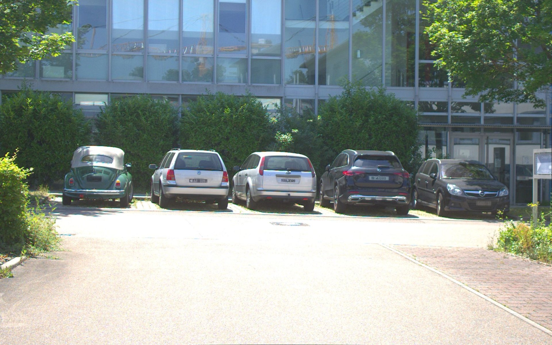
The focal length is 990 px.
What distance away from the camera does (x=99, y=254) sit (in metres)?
13.8

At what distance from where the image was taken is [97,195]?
23519 millimetres

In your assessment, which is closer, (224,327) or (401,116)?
(224,327)

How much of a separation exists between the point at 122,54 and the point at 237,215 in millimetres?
12663

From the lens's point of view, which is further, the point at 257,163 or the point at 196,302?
the point at 257,163

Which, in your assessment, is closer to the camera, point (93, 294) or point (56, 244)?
point (93, 294)

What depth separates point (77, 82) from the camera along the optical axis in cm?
3321

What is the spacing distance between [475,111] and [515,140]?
335 cm

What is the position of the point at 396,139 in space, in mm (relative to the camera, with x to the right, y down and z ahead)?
(3812, -931, 30713)

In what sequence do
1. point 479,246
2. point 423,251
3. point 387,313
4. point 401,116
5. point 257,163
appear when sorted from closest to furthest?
point 387,313, point 423,251, point 479,246, point 257,163, point 401,116

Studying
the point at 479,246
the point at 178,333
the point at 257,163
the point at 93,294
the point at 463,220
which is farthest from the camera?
the point at 257,163

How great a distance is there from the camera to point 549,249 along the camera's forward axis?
14.9 metres

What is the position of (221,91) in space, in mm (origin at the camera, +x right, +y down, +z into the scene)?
(-1808, -2660, 34064)

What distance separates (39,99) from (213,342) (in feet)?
73.9

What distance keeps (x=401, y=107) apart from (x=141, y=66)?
9157 mm

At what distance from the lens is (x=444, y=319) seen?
358 inches

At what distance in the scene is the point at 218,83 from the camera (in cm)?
3418

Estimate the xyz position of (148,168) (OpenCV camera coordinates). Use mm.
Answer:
(-3882, -32, 30519)

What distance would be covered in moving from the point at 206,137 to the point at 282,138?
233 cm

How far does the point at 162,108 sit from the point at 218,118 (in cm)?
194

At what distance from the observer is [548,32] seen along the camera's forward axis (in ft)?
82.6

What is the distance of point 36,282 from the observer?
437 inches

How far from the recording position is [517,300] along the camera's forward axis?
1044 centimetres
